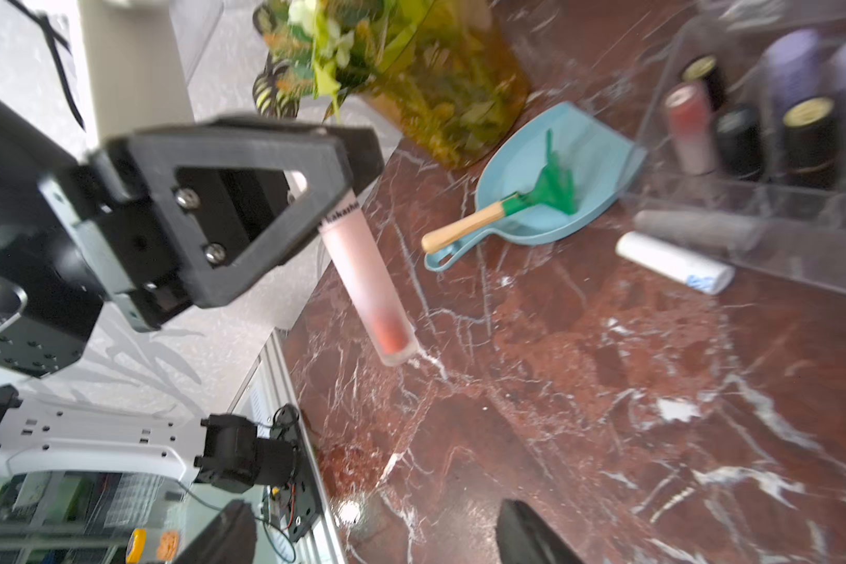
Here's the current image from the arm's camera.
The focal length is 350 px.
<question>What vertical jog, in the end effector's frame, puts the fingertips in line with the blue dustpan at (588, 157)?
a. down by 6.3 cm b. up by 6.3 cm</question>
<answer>b</answer>
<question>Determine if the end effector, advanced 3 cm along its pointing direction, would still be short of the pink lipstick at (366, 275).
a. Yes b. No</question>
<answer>a</answer>
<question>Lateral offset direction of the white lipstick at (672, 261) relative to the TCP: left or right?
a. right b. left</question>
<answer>a</answer>
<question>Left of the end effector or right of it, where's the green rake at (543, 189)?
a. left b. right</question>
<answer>b</answer>
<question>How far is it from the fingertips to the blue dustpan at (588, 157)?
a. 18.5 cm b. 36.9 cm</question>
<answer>b</answer>
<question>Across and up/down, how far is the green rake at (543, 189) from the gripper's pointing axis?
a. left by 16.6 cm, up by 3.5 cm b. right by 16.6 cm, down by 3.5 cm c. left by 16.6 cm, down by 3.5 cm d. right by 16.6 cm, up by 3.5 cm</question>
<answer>d</answer>
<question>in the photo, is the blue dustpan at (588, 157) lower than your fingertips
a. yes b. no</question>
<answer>b</answer>
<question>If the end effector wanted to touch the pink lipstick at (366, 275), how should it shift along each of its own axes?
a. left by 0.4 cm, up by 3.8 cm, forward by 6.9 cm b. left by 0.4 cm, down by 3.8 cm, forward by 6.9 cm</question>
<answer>a</answer>
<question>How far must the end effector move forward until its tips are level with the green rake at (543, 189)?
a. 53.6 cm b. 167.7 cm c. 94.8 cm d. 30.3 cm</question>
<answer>d</answer>
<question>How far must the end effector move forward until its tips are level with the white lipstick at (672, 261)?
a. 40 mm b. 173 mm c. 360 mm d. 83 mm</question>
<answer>b</answer>
